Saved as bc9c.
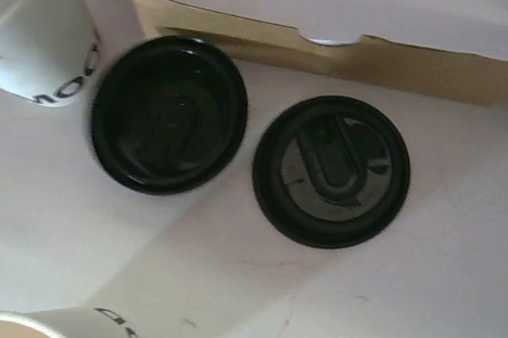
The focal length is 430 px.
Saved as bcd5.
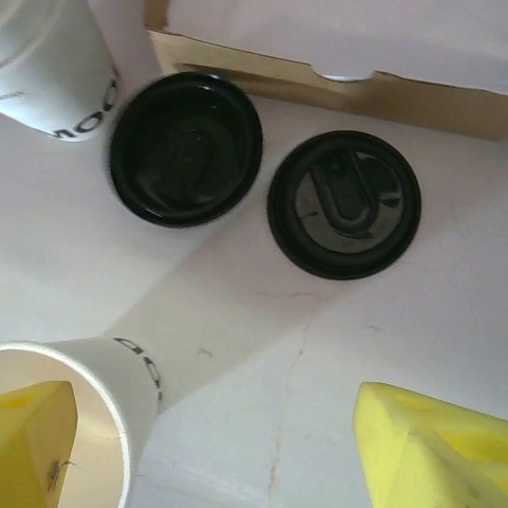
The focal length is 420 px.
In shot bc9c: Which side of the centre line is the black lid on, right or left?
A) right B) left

A) right

